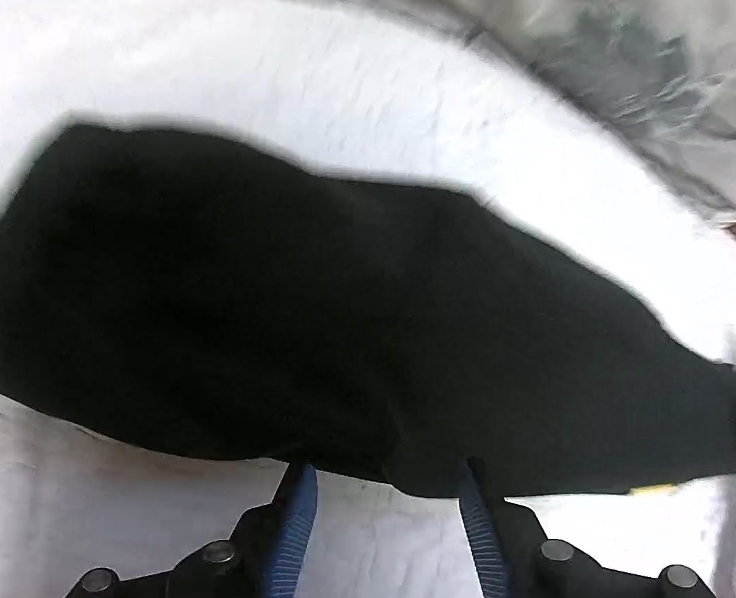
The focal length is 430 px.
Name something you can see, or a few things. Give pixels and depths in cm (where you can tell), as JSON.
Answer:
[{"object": "grey floral pillow", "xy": [626, 24], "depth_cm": 27.5}, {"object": "white quilted mattress", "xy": [34, 546]}]

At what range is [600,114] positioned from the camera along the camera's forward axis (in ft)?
1.213

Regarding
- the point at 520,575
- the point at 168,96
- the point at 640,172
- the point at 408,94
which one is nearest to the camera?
the point at 520,575

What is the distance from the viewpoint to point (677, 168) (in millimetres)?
372

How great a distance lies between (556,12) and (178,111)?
315 millimetres

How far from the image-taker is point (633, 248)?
0.314m

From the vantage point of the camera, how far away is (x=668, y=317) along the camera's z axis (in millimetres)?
290

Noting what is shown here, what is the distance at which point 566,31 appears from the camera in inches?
12.10

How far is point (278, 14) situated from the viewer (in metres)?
0.297

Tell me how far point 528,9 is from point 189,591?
1.408 ft

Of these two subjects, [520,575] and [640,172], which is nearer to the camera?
[520,575]

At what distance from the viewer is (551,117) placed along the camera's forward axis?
38.1 cm

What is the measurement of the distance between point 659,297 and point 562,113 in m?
0.216

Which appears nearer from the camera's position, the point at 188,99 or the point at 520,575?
the point at 520,575

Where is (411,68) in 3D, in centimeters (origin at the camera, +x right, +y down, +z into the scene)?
(3.2, -18.6, 31.4)

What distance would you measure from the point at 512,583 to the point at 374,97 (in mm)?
281

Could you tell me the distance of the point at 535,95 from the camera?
38.6 centimetres

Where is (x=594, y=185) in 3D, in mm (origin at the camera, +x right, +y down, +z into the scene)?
(196, -105, 338)
